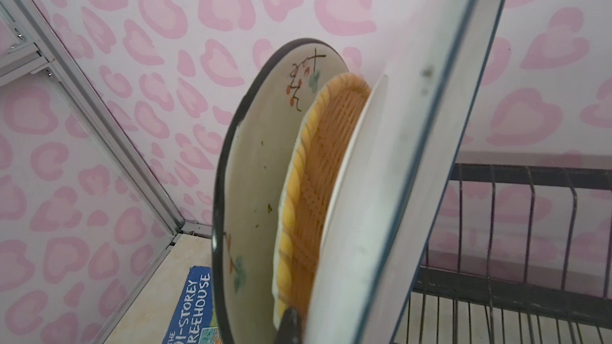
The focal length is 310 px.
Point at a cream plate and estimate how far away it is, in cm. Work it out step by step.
Position in the image: (253, 167)
Endpoints: (222, 340), (303, 39)
Size in the image = √((303 − 222)² + (340 − 39)²) = 312 px
Actual size ≈ 13.5 cm
Distance = focal length × actual size ÷ size in the image = 310 × 13.5 ÷ 312 = 13.4 cm
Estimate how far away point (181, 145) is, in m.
0.546
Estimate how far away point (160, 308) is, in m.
0.539
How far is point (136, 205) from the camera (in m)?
0.650
